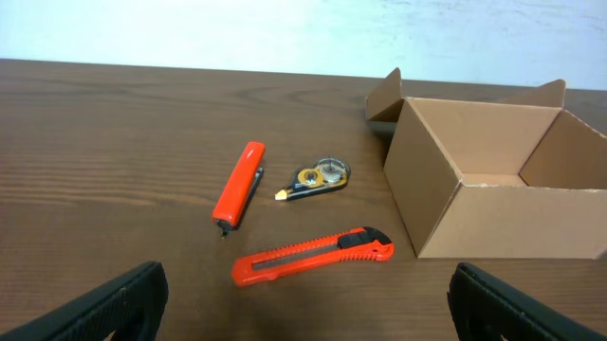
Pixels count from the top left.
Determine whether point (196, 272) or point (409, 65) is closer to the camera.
Point (196, 272).
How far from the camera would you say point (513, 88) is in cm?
65.0 centimeters.
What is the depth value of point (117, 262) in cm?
25.7 centimeters.
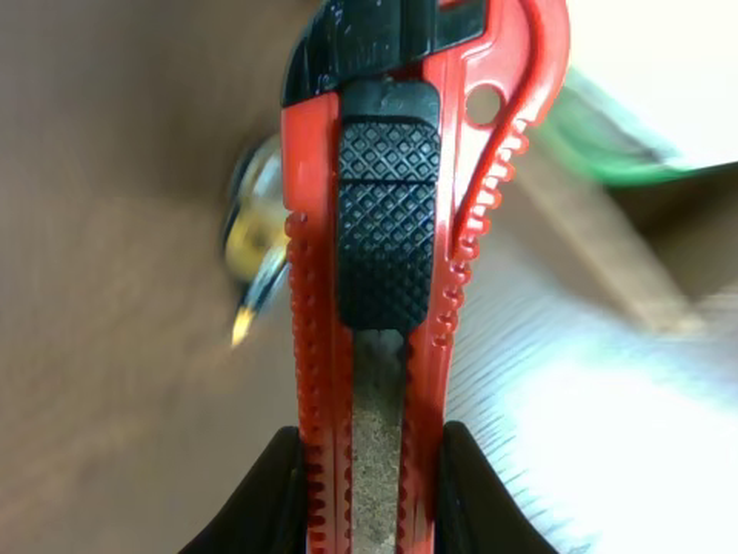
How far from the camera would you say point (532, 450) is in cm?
24.6 centimeters.
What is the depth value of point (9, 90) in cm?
24.3 centimeters.
